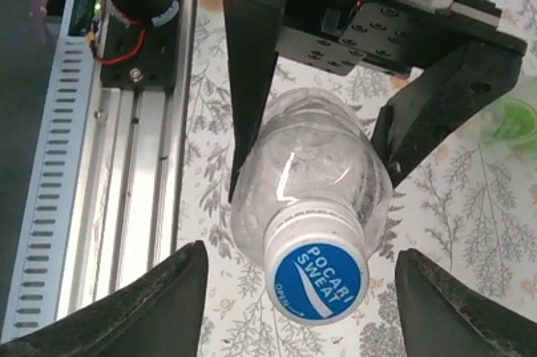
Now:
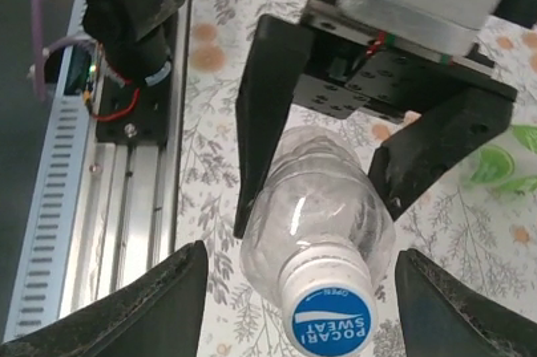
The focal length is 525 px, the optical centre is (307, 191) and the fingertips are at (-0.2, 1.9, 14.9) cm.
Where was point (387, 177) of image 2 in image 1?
[389, 138]
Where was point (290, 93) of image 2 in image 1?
[272, 51]
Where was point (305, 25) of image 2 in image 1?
out of view
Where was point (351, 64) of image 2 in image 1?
[345, 16]
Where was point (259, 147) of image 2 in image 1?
[245, 110]
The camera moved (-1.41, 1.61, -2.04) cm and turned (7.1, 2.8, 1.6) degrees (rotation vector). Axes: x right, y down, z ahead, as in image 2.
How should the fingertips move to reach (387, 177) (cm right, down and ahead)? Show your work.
Match in image 1: (389, 138)
Lens distortion: small
Without the rotation = (389, 138) rotated by (-7.1, -2.8, -1.6) degrees = (362, 201)
Parallax in x = 362 - 387 = -25 px
Pixels from centre = 362 - 307 = 55 px
Depth = (focal length · move right - pixels from centre · move ahead) / parallax = (525 · (-1.41) - 55 · (-2.04)) / (-25) = (-740.25 - (-112.2)) / (-25) = -628.05 / (-25) = 25.1 cm
Right of the camera = (x - centre x) · depth / focal length = (387 - 307) · 25.1 / 525 = 3.8 cm
Down from the camera = (y - centre y) · depth / focal length = (177 - 191) · 25.1 / 525 = -0.7 cm
From the fingertips = (right, down, depth) - fingertips = (3.8, -0.7, 25.1) - (-0.2, 1.9, 14.9) = (4.0, -2.6, 10.2) cm
Would closing now pinch that exact spot? no
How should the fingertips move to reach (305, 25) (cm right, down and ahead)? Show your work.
Match in image 1: out of view, so can't triangulate
Depth ≈ 20.8 cm
Right of the camera = (x - centre x) · depth / focal length = (305 - 307) · 20.8 / 525 = -0.1 cm
Down from the camera = (y - centre y) · depth / focal length = (25 - 191) · 20.8 / 525 = -6.6 cm
From the fingertips = (right, down, depth) - fingertips = (-0.1, -6.6, 20.8) - (-0.2, 1.9, 14.9) = (0.1, -8.5, 5.9) cm
Would closing now pinch that exact spot? no
